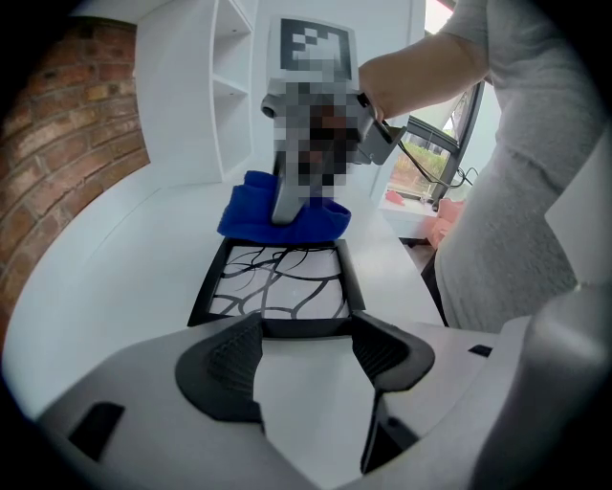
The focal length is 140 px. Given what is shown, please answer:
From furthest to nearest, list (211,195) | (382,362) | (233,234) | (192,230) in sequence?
(211,195) > (192,230) > (233,234) > (382,362)

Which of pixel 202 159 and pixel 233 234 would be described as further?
pixel 202 159

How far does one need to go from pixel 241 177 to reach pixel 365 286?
37.9 centimetres

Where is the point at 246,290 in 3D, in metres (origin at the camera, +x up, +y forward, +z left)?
(-0.045, 0.132, 0.060)

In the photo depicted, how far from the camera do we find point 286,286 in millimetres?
140

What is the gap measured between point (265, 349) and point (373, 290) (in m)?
0.125

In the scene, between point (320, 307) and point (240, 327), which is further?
point (320, 307)

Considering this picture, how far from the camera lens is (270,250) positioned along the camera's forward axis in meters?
0.171

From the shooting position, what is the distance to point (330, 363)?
0.100 meters

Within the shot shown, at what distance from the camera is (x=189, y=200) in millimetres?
250

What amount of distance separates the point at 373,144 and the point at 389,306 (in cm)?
17.7

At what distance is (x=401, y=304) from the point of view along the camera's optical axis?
14.0 cm

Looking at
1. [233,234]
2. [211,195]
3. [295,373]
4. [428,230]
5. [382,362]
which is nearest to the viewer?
[382,362]

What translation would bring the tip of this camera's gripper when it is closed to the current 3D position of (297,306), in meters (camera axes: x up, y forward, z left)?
(-0.004, 0.017, 0.017)

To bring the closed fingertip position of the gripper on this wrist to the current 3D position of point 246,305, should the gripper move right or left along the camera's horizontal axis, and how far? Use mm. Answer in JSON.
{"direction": "left", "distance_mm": 64}

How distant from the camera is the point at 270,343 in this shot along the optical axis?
10.6 cm

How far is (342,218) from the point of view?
17.5 cm

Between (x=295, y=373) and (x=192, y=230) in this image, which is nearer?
(x=295, y=373)

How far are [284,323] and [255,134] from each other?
26.13 inches

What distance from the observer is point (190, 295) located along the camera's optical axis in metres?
0.123

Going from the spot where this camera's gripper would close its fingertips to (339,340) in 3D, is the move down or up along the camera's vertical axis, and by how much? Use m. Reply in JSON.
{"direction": "down", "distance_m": 0.031}

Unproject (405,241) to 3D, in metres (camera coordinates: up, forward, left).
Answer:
(0.030, 1.153, -0.881)

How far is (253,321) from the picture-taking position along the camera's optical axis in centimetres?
7.8

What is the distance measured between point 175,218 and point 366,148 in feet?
1.038

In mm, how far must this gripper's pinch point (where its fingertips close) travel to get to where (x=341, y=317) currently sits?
30

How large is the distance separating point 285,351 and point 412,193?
5.336 ft

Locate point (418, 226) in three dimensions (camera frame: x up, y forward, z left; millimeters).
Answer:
(161, 1065, -954)
